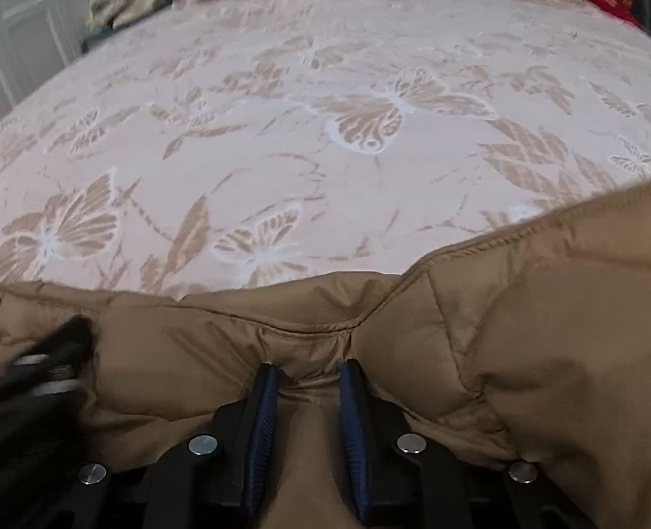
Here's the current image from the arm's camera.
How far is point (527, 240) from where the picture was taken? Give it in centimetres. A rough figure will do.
I'd estimate 10 centimetres.
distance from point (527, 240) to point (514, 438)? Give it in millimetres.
Around 57 millimetres.
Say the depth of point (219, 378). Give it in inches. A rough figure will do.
Point (219, 378) sits about 5 inches away.
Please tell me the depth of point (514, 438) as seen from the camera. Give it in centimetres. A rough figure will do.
That's 8 centimetres.
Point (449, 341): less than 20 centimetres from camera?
yes
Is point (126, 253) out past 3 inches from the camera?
yes
